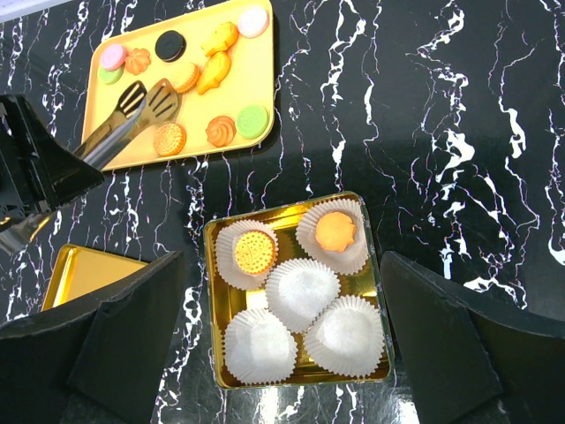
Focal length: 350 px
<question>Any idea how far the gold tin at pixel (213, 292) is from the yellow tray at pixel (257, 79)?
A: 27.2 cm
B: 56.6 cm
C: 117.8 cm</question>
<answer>A</answer>
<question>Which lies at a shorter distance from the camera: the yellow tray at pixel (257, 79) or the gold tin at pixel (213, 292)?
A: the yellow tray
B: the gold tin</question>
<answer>B</answer>
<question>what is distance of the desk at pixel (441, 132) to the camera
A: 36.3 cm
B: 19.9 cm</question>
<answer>A</answer>
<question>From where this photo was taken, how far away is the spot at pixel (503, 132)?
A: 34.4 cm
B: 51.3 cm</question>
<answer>A</answer>
